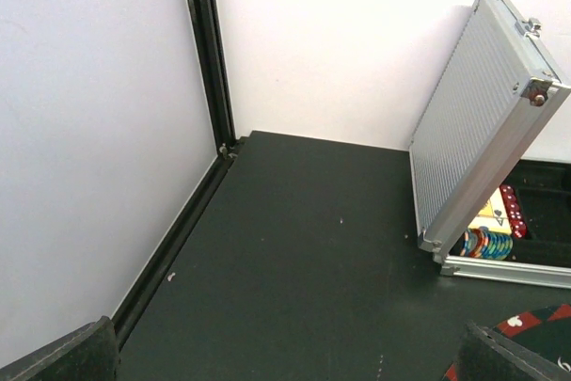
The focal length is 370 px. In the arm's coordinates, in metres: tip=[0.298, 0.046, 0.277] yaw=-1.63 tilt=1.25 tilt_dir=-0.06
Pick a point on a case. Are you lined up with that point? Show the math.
Case: at (502, 87)
Where the gripper would land if it went straight down: below the picture
Error right in the picture ≈ 0.175 m
Error up in the picture ≈ 0.247 m
Picture right, in the arm's axes = (cos(yaw), sin(yaw)) = (cos(-1.63), sin(-1.63)) = (-0.059, -0.998)
Picture up, in the arm's axes = (-sin(yaw), cos(yaw)) = (0.998, -0.059)
Move = error right · picture right + error up · picture up = 0.175 · (-0.059, -0.998) + 0.247 · (0.998, -0.059) = (0.236, -0.189) m
New position = tip + move = (0.298, 0.046) + (0.236, -0.189) = (0.534, -0.143) m
Distance to move = √(0.236² + (-0.189)²) = 0.302 m
Lined up (within 0.02 m)? 0.302 ≥ 0.02, so no
